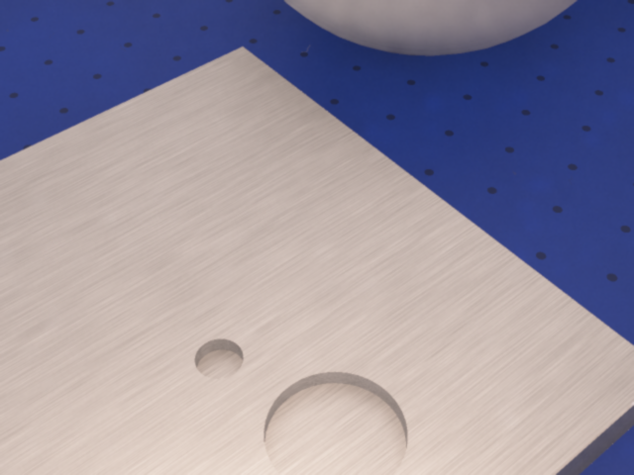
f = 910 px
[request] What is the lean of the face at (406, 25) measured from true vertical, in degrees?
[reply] About 27 degrees
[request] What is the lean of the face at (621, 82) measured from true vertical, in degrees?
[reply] About 90 degrees
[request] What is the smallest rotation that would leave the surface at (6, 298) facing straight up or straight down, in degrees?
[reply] About 0 degrees
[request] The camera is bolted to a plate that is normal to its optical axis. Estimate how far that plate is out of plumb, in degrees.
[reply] About 47 degrees
